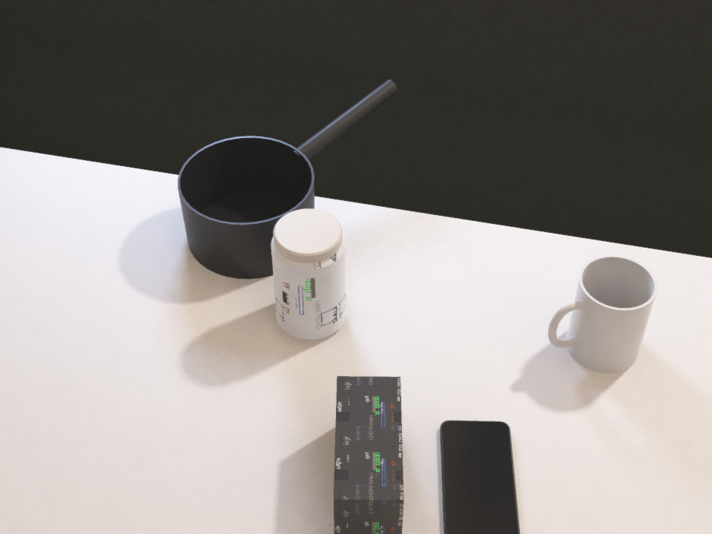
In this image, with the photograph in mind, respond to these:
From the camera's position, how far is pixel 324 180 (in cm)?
184.5

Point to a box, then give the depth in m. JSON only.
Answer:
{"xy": [368, 456], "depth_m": 1.055}

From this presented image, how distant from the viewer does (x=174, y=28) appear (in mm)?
1694

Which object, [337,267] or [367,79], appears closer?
[337,267]

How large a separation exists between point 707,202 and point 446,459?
77.5 cm

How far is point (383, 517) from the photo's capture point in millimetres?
1040

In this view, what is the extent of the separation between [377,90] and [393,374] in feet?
1.327

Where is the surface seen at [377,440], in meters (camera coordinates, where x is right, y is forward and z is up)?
(0.021, 1.069, -0.172)

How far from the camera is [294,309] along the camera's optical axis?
123.7 centimetres

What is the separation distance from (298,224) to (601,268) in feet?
1.150

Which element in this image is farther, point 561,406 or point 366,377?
point 561,406

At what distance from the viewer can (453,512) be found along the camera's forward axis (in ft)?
3.610

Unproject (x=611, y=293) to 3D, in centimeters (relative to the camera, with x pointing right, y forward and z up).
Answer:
(30.0, 126.5, -3.1)

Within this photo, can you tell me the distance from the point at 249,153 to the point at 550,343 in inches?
18.25

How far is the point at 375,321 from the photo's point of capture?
51.10 inches

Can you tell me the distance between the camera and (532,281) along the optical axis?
1.347 m

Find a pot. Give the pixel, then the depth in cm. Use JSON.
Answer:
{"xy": [254, 191], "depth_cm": 145.9}

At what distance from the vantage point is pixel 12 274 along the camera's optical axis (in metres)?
1.353

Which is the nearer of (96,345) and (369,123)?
(96,345)
